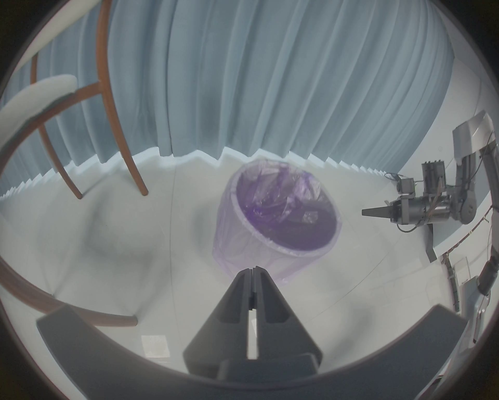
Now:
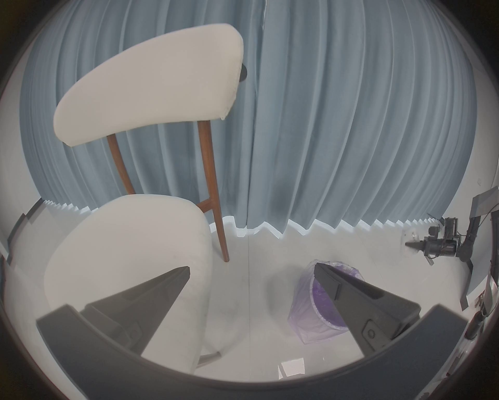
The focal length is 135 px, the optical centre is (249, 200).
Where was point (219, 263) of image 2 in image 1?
[136, 198]
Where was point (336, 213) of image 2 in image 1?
[283, 140]
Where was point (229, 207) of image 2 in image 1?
[153, 135]
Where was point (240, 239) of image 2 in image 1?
[164, 169]
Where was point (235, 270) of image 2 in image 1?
[155, 203]
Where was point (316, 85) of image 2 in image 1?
out of view
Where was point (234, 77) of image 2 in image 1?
out of view
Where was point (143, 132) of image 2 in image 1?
out of view
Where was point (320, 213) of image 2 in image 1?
[265, 140]
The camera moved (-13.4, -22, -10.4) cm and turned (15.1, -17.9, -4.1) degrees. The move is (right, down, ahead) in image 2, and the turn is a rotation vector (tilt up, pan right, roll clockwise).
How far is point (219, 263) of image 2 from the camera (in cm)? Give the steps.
Match in image 1: (136, 198)
Lens distortion: too large to triangulate
Depth by eye ≈ 62.4 cm
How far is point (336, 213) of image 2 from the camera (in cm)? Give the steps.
Match in image 1: (283, 140)
Lens distortion: too large to triangulate
Depth by eye ≈ 77.2 cm
